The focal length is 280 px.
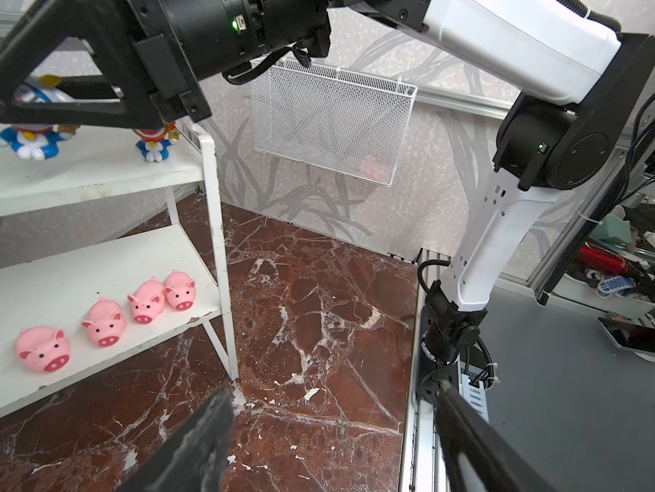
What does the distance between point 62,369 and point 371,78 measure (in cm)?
64.7

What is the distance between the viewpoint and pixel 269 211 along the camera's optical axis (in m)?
0.90

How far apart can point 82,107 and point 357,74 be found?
21.76 inches

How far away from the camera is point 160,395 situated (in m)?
0.42

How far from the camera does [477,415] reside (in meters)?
0.07

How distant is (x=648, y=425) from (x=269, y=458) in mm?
646

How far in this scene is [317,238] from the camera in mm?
768

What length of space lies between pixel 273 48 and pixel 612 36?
27.2 centimetres

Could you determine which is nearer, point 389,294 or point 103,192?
point 103,192

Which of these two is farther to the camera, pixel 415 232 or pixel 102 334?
pixel 415 232

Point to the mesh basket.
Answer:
[326, 107]

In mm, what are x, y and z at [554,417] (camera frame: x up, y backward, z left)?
(-272, -457, -385)

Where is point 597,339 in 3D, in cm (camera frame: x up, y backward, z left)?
(-19.6, -60.3, -60.9)

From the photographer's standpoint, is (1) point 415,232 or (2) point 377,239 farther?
(2) point 377,239

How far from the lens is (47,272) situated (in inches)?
14.03

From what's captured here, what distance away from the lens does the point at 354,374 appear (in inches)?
18.84

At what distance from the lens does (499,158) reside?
0.32 metres

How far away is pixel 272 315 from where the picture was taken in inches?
21.73
